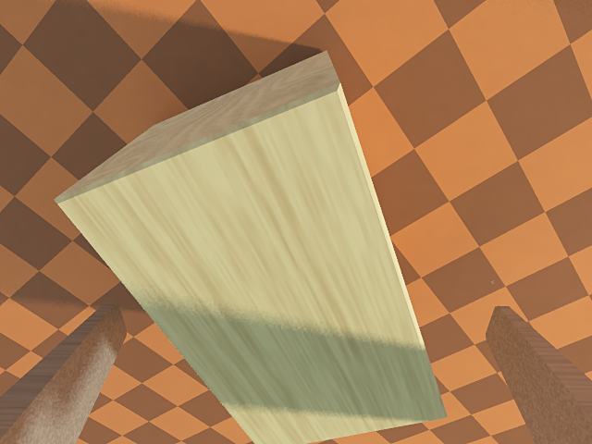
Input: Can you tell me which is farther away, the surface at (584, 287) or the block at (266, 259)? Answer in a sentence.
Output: The farther one is the surface at (584, 287).
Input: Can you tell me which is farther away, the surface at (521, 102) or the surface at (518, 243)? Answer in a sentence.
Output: The farther one is the surface at (518, 243).
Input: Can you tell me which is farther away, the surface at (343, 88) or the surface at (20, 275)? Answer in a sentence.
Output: The farther one is the surface at (20, 275).
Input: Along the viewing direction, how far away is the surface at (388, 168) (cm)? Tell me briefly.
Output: Roughly 9.8 cm.
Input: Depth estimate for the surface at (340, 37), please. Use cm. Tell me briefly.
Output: 8.2 cm from the camera.
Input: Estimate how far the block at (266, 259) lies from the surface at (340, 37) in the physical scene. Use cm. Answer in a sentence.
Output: The distance is about 5.5 cm.
